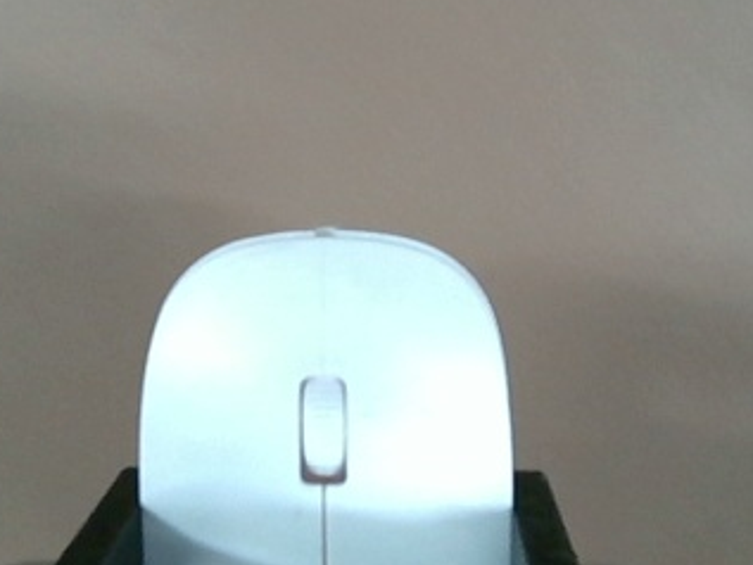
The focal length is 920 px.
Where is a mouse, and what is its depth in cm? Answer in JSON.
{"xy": [326, 440], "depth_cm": 13.8}
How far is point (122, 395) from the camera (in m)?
0.26
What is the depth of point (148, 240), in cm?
25.9
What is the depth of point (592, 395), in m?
0.26
